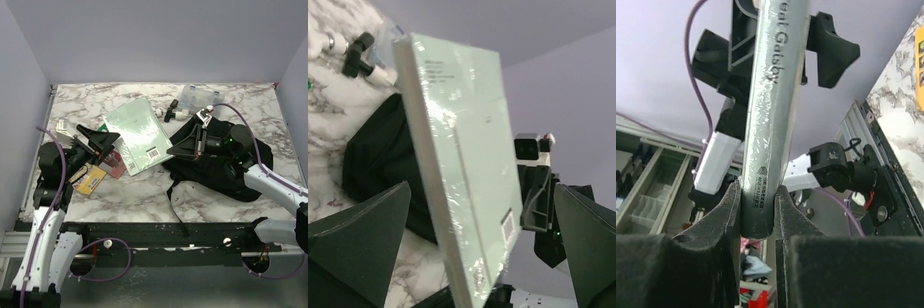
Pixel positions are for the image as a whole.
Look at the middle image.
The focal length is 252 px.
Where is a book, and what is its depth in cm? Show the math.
Pixel: (466, 167)
Edges: (443, 40), (491, 289)
Span in the image = √((491 − 443)² + (289 − 40)²) = 254 px
True span ≈ 21.1 cm
Depth = focal length × true span / span in the image = 252 × 21.1 / 254 = 20.9 cm
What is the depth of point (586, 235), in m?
0.099
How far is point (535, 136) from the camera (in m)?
0.414
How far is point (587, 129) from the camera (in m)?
0.879
